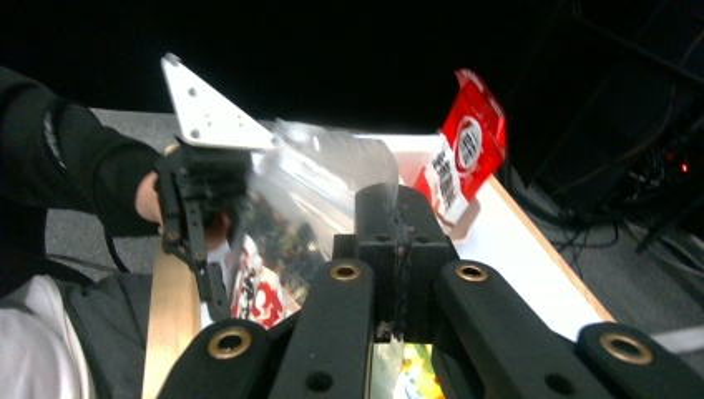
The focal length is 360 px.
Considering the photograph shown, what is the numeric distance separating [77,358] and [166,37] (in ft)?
3.851

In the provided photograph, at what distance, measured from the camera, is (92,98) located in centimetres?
131.2

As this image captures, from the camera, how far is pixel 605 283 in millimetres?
1461

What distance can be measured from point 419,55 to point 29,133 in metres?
1.362

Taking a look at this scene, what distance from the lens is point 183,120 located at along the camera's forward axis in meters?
0.225

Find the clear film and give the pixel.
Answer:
(332, 178)

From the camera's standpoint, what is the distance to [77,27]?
113.0 centimetres

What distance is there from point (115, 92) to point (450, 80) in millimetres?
1323

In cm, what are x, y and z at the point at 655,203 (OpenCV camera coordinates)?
(144.5, 1.6, 169.4)

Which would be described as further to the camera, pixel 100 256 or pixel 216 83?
pixel 216 83

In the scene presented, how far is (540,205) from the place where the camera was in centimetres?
170.6

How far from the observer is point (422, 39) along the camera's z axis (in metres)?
1.402

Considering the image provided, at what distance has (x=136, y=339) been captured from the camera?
14.56 inches

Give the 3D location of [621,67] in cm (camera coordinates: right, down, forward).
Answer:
(92.7, -45.4, 122.0)

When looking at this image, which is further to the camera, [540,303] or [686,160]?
[686,160]

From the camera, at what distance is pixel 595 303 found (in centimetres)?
51.2

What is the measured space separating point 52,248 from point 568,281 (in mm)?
1331

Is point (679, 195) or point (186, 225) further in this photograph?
point (679, 195)
